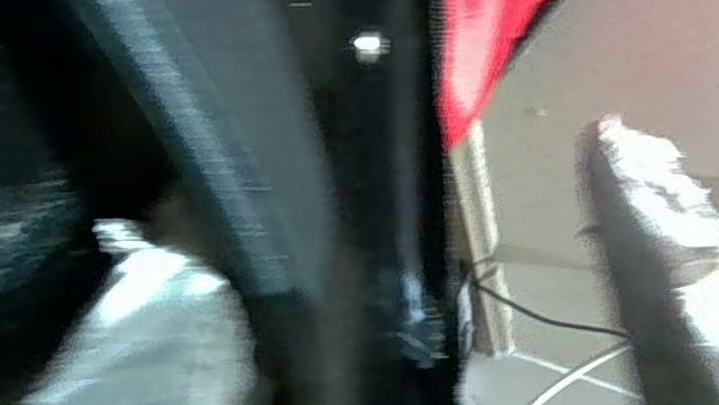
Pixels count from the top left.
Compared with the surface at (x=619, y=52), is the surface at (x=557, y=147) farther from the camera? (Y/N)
Y

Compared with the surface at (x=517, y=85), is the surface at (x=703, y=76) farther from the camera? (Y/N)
N

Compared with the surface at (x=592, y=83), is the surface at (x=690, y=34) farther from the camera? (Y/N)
N

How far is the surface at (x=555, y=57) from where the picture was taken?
roughly 46.0cm

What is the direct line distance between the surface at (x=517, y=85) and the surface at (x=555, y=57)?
roughly 4.7cm

